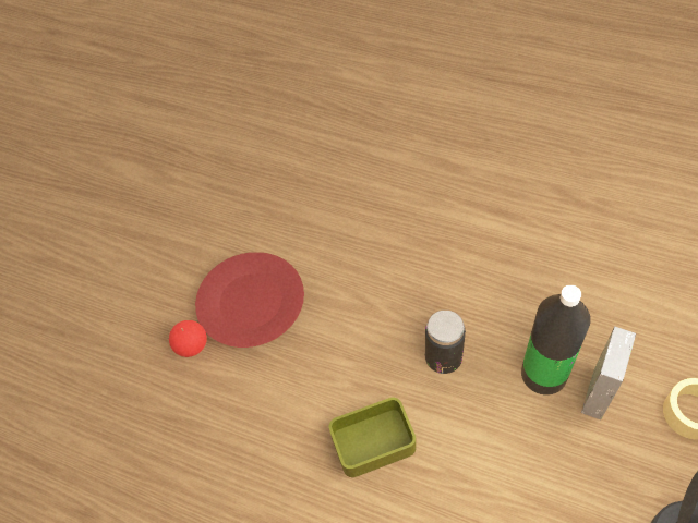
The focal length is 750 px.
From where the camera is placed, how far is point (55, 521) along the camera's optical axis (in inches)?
53.90

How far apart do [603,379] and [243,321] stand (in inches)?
28.23

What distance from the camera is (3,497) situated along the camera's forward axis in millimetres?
1401

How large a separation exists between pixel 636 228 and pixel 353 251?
609mm

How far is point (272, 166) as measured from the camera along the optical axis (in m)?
1.78

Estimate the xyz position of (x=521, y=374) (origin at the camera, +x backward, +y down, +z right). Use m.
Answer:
(-1.442, 0.218, 0.333)

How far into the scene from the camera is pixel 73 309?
1611 millimetres

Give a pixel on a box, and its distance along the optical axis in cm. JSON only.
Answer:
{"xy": [609, 373], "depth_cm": 124.5}

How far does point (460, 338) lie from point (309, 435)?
0.34 m

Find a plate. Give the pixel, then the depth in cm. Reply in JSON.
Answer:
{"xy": [250, 300], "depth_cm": 158.4}

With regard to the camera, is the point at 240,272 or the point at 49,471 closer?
the point at 49,471

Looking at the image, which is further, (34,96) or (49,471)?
(34,96)

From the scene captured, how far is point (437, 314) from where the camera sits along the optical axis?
1.38m

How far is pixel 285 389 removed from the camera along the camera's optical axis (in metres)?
1.47

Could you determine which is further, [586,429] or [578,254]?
[578,254]

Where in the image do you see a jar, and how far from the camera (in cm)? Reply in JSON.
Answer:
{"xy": [444, 341], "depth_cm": 134.8}

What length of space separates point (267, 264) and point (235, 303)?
0.368 feet

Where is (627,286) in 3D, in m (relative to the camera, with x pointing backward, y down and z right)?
(-1.533, 0.050, 0.572)

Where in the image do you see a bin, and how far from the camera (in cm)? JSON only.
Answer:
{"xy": [372, 437], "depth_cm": 140.2}

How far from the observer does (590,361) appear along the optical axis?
57.16 inches

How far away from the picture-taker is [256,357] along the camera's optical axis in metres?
1.51
